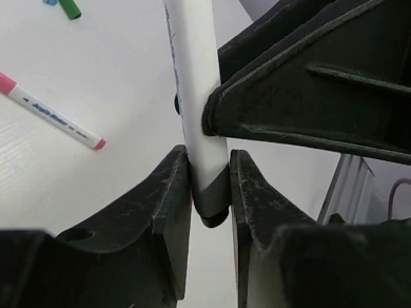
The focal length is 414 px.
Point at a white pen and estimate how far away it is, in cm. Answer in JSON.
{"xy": [188, 30], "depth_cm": 11.3}
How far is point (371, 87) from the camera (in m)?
0.141
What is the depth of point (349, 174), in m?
0.746
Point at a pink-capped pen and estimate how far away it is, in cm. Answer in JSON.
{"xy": [40, 107], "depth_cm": 35.3}
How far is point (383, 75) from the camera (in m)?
0.146
